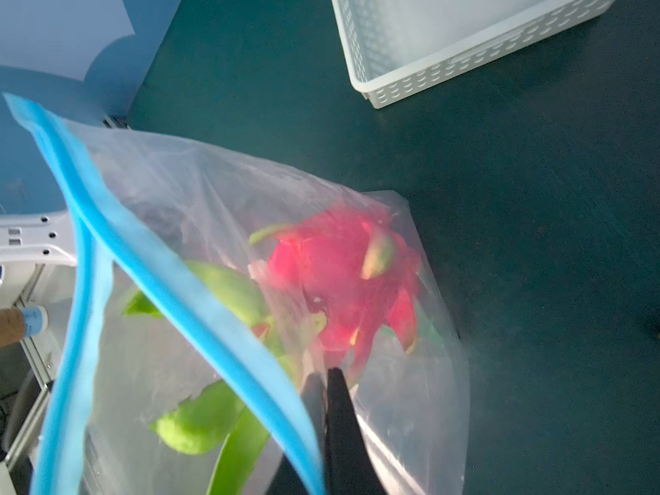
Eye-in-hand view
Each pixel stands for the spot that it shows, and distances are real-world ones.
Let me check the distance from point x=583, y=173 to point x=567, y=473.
~28.1 centimetres
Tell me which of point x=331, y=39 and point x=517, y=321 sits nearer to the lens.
point x=517, y=321
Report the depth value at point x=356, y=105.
~36.5 centimetres
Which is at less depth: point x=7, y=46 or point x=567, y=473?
point x=567, y=473
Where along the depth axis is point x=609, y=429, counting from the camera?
~29.4 centimetres
